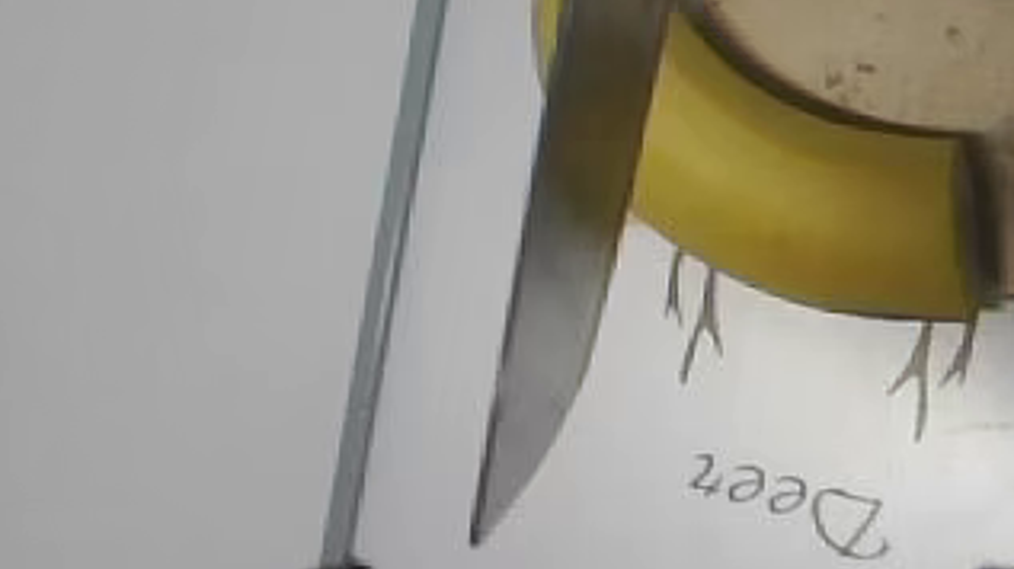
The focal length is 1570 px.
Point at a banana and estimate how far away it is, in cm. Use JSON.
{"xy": [830, 215], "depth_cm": 30.0}
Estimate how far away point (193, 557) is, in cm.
38.9
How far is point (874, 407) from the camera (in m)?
0.326
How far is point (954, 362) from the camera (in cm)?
32.0
